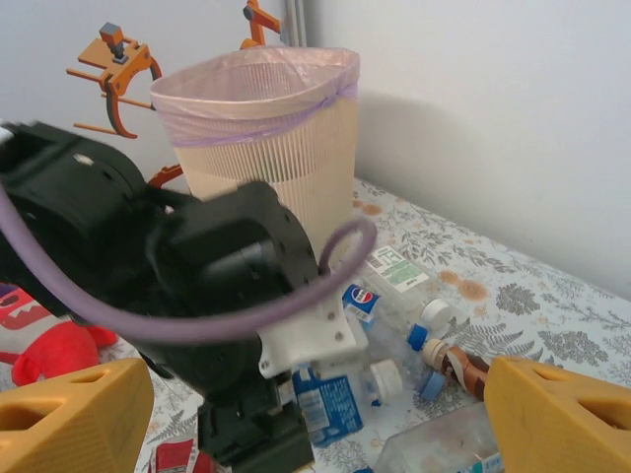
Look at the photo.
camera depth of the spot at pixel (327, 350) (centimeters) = 24.6
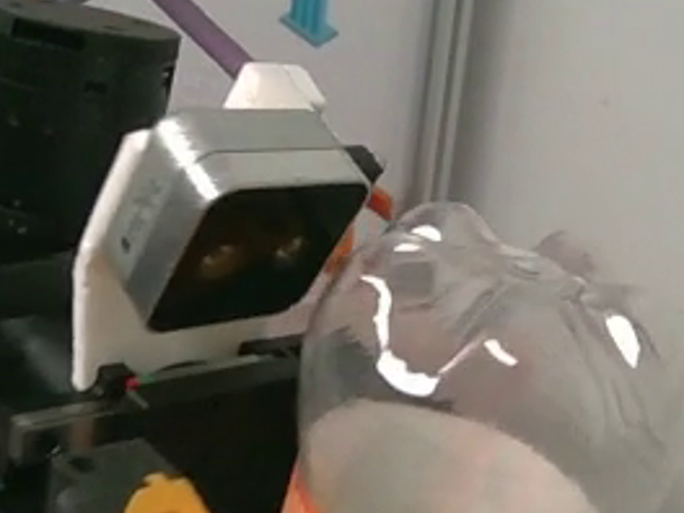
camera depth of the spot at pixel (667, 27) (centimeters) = 82.7
